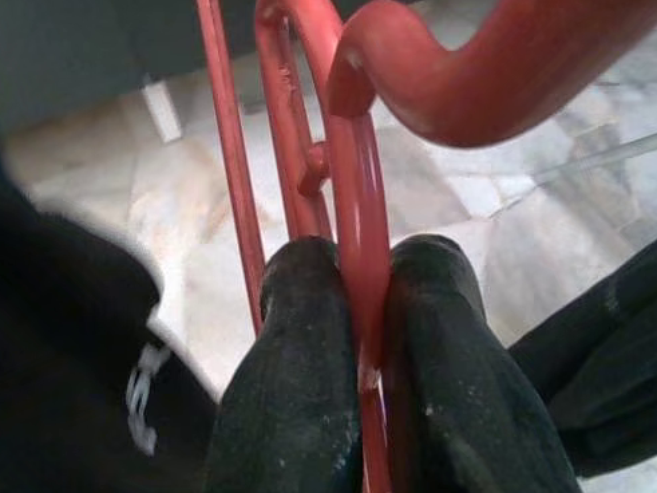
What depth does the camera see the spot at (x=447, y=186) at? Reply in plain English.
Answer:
Somewhere near 0.973 m.
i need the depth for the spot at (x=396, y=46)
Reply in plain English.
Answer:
Around 0.066 m.
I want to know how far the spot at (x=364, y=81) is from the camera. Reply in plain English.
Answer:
0.072 m.
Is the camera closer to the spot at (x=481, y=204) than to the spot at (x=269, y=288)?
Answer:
No
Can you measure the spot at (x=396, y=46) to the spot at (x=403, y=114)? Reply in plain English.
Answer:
Best guess: 0.008 m.
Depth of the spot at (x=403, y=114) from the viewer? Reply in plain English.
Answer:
0.066 m, roughly.
